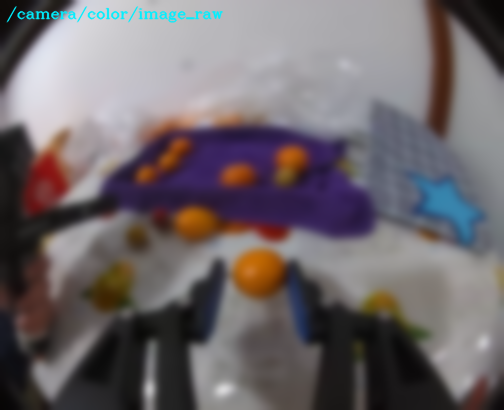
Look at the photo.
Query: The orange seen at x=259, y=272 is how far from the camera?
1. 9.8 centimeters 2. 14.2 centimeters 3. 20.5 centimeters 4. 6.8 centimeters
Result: 1
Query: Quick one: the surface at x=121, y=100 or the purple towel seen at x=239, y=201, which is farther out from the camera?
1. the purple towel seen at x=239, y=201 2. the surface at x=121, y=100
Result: 2
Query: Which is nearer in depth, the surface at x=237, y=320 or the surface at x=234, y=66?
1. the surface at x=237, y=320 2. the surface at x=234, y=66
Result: 1
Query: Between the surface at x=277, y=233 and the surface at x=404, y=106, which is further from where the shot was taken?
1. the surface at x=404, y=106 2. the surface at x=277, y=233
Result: 1
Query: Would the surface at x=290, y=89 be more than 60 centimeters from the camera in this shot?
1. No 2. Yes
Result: 1
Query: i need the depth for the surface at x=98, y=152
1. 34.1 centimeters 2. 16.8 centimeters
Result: 1
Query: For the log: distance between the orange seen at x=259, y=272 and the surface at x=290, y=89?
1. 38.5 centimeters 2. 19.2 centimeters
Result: 1
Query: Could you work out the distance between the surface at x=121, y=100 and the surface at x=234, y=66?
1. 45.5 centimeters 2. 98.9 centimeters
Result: 1
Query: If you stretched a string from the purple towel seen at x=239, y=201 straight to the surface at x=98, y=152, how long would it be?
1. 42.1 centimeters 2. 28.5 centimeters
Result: 1
